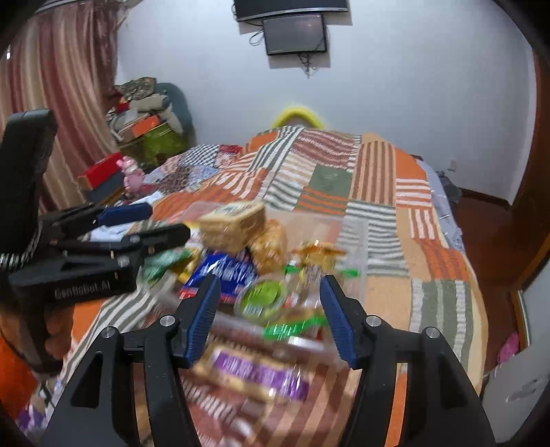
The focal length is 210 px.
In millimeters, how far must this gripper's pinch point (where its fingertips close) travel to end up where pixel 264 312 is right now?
56

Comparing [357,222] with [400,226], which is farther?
[400,226]

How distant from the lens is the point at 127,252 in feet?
0.35

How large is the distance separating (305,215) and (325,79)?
1305 millimetres

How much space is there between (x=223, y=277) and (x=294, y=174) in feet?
1.28

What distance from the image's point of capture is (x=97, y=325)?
8.83 inches

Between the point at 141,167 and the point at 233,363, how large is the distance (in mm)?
1659

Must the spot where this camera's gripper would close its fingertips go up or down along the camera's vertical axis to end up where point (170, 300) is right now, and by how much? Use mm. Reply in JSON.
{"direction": "down", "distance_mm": 35}

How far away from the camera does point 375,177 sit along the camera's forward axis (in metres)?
0.51

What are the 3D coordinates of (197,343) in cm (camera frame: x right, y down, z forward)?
(-2.9, 4.6, 7.3)

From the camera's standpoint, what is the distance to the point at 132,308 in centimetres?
25.7

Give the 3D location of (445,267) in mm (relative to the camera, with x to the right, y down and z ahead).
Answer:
(245, 54, 216)

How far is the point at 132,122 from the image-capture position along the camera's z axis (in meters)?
1.19

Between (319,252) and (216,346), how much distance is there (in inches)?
5.80

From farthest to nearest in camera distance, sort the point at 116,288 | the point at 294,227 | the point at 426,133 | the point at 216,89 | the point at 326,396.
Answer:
the point at 216,89, the point at 426,133, the point at 294,227, the point at 326,396, the point at 116,288

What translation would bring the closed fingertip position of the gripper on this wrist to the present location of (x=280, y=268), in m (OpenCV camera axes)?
(0.011, 0.004, 0.085)

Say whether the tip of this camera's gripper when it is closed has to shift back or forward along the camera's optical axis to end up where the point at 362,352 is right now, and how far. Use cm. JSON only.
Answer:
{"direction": "back", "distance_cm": 6.7}

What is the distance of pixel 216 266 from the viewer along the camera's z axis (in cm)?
21.2

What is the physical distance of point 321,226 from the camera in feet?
0.83

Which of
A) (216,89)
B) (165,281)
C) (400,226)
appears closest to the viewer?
(165,281)

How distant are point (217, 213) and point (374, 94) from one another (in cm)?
139.7

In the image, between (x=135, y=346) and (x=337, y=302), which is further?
(x=337, y=302)

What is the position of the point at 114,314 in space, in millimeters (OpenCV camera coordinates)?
(-235, 130, 243)

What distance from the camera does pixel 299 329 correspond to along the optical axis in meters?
0.15

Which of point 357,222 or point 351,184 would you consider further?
point 351,184

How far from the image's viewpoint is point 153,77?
4.326 ft

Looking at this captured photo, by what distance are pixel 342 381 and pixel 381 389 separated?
172 millimetres
